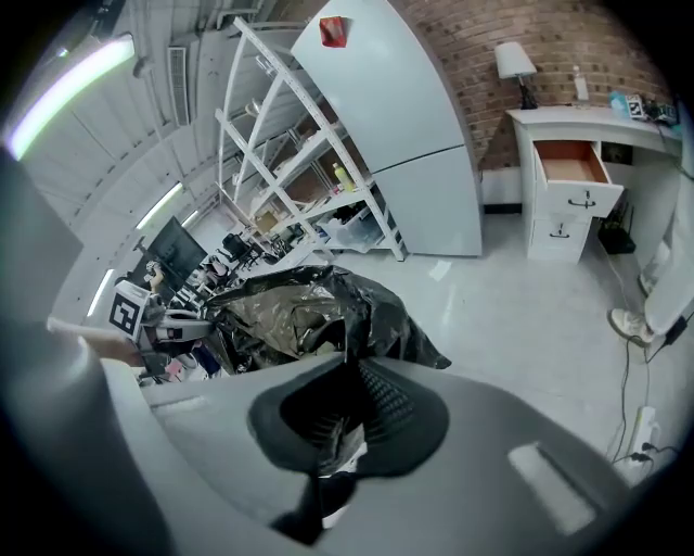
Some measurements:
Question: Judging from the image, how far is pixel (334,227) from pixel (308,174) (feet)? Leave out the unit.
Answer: 3.6

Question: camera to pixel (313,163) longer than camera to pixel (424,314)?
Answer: Yes.

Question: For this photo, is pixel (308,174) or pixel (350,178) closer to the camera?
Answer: pixel (350,178)

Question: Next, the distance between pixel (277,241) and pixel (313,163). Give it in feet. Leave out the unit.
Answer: 4.4

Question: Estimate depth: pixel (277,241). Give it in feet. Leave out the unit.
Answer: 8.1

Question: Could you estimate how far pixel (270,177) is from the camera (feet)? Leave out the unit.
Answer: 4.5

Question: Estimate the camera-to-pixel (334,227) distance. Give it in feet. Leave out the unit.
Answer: 4.5

